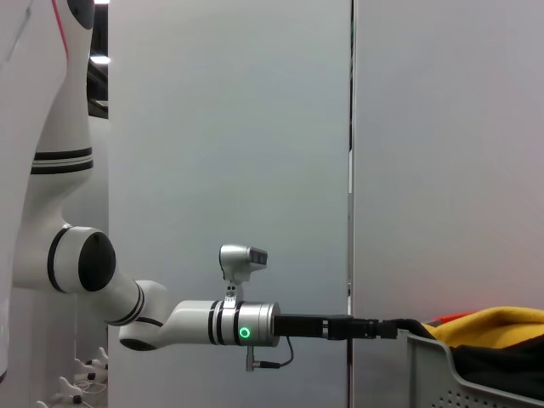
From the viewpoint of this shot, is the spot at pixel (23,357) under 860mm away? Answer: nope
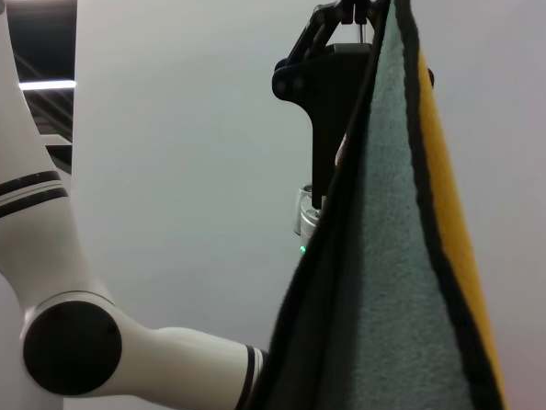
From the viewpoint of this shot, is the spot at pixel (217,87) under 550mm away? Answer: nope
